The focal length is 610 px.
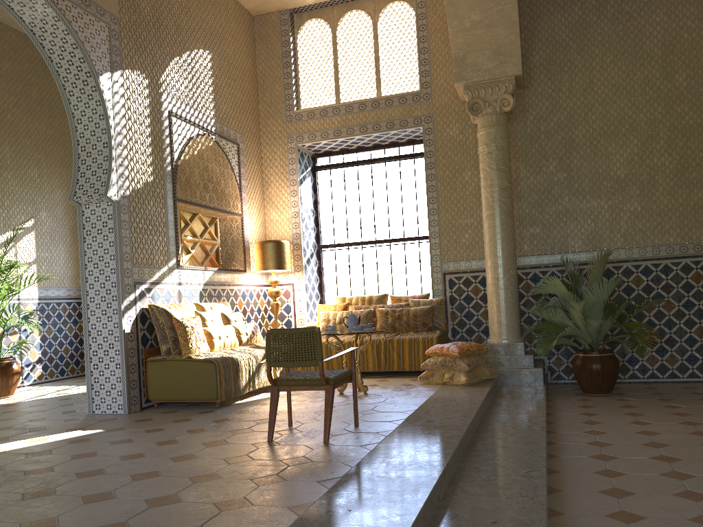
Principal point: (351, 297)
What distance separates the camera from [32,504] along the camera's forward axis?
15.6 feet

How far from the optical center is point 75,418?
8.70 m

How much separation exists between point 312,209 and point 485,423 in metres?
7.78

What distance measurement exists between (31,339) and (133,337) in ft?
19.6

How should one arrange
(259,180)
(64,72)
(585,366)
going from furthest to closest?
(259,180) > (585,366) > (64,72)

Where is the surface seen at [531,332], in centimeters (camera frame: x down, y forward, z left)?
(65, 1133, -335)

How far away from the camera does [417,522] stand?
403 cm

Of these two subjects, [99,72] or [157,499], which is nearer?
[157,499]

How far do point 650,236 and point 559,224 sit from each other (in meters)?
1.62

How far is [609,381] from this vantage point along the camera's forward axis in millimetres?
10061

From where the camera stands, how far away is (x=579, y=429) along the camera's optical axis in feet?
25.7

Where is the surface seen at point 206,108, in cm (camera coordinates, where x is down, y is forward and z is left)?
(-357, 1145, 273)

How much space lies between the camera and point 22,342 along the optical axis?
39.2 ft

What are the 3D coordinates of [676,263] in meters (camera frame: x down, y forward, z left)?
(-0.61, 11.11, -5.94)

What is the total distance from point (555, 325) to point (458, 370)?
5.73 ft

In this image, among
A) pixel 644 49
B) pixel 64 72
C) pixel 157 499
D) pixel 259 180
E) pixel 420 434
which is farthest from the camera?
pixel 259 180

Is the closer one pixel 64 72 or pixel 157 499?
pixel 157 499

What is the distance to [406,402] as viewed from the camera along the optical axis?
27.9ft

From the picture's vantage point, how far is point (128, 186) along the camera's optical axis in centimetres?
915

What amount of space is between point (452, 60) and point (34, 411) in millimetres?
9381

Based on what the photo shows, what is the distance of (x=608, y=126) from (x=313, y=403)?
7630 mm

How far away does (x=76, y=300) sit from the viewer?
14.9 metres

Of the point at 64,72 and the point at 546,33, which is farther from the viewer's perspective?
the point at 546,33
